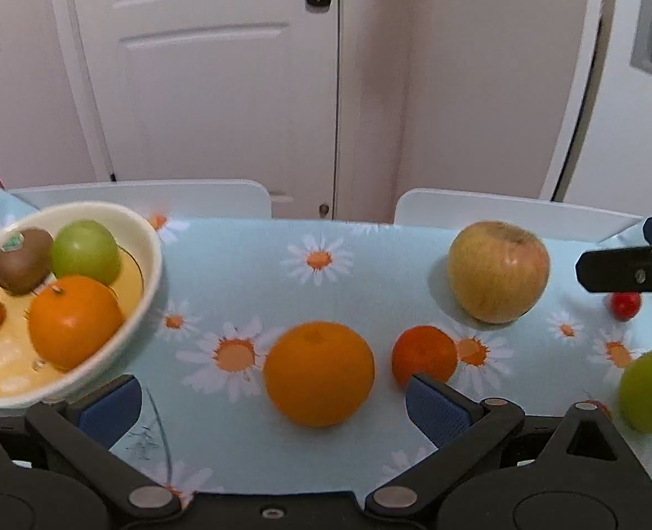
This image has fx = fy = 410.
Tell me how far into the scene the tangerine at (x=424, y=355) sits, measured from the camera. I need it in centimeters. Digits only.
22.3
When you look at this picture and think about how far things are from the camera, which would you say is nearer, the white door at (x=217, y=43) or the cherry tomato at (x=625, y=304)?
cherry tomato
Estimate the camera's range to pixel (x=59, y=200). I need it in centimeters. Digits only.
32.7
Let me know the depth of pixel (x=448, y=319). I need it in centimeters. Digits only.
28.2
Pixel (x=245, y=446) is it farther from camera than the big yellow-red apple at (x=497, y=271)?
no
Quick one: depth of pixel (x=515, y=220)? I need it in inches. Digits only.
13.6
